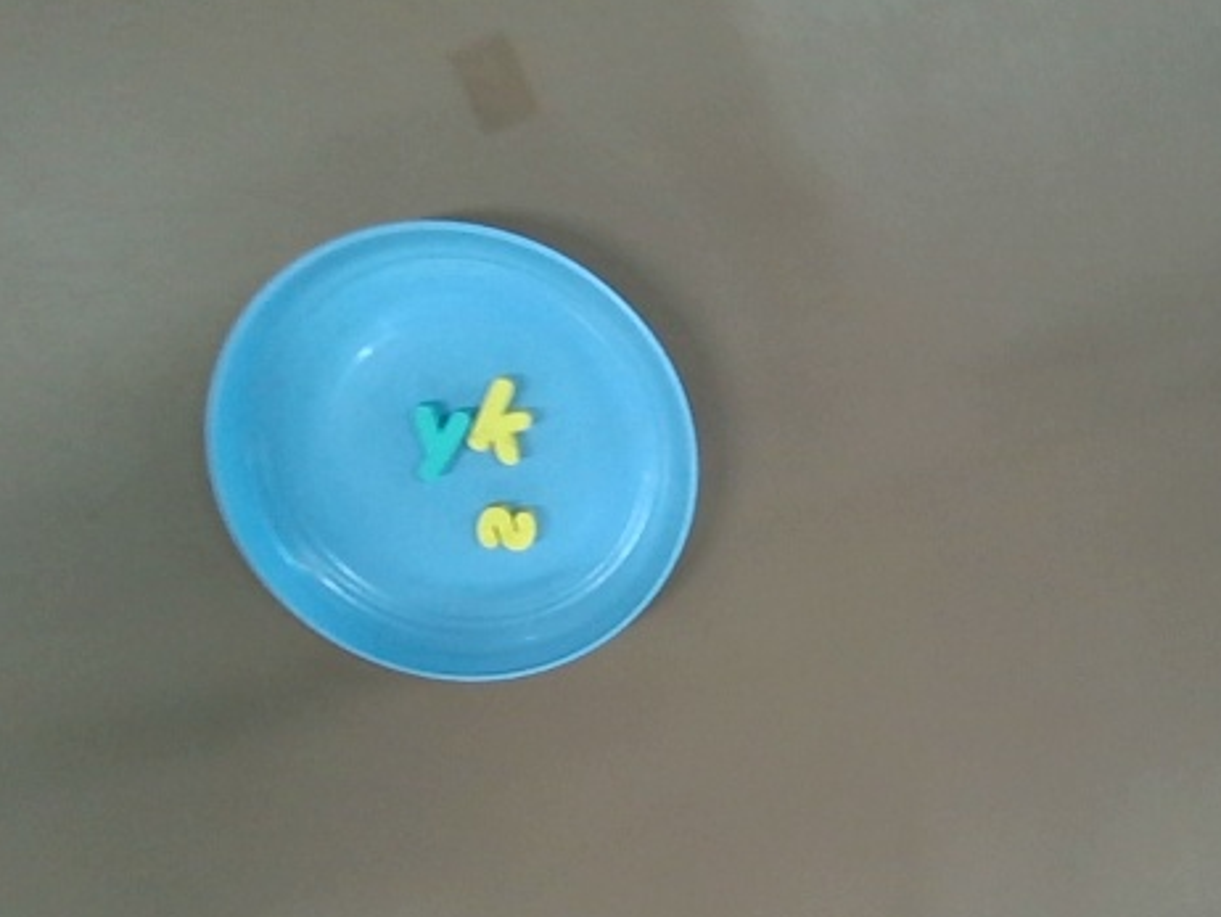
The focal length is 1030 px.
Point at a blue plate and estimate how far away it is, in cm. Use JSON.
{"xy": [400, 321], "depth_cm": 41.5}
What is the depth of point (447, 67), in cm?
38.4
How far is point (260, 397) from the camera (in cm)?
41.2
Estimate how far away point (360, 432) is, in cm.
43.2
